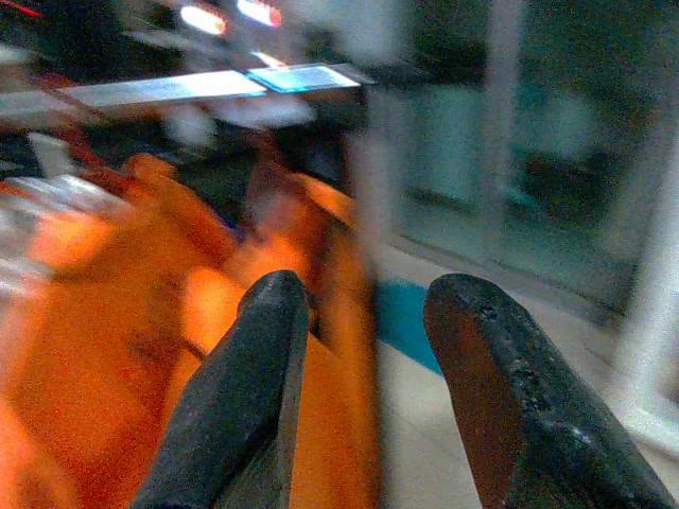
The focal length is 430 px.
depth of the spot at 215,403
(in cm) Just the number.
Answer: 5.9
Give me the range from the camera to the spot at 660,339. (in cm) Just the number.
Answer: 85.2
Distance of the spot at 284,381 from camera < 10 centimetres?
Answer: yep
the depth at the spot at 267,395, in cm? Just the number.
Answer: 6.1
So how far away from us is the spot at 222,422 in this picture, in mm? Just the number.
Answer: 57
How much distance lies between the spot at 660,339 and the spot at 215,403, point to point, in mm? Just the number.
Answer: 1039
